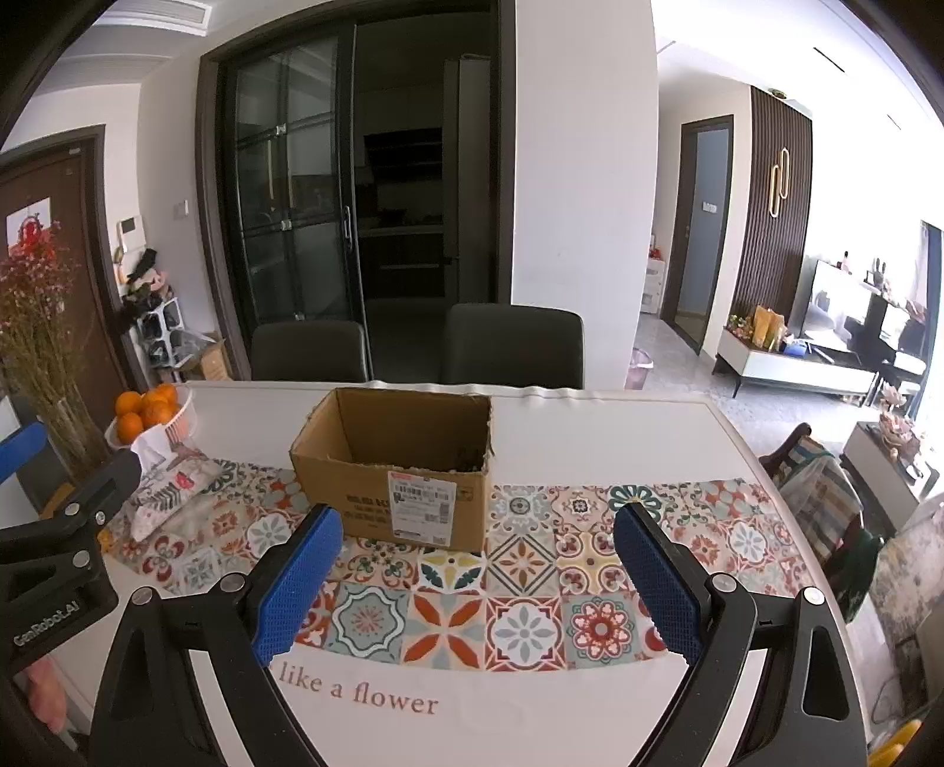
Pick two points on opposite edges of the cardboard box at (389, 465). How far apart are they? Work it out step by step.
Actual size: about 20.6 cm
Opposite edges: (384, 539), (395, 390)
Size in the image = sqrt((395 - 384)^2 + (539 - 390)^2) = 149 px
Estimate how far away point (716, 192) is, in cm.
264.7
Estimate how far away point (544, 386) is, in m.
0.949
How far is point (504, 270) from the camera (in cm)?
146.2
